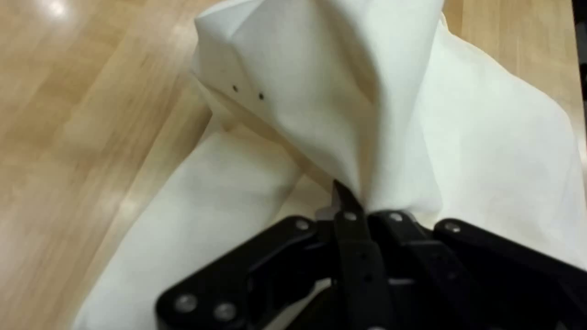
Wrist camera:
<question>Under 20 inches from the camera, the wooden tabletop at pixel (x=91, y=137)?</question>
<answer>yes</answer>
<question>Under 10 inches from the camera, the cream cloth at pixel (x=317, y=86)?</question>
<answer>yes</answer>
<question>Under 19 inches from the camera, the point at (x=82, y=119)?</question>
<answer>yes</answer>
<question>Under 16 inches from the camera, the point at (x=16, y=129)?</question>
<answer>yes</answer>
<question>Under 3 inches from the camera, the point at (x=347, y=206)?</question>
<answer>no</answer>
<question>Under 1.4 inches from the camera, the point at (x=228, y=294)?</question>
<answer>no</answer>
